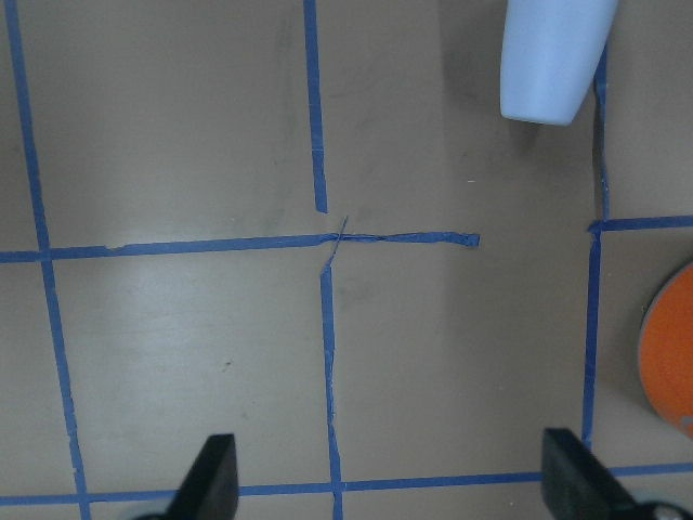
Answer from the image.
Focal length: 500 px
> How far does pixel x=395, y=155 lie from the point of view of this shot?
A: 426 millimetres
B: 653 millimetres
A
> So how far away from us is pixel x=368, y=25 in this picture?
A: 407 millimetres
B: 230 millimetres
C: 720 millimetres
A
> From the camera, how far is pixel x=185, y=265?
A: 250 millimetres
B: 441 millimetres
B
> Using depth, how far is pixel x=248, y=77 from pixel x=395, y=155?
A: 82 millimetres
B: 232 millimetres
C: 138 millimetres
C
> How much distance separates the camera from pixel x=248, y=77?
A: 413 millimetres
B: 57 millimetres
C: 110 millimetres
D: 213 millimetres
A
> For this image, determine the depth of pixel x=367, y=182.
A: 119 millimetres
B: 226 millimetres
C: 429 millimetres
C
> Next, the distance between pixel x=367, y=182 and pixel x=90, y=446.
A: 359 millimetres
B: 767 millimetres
A
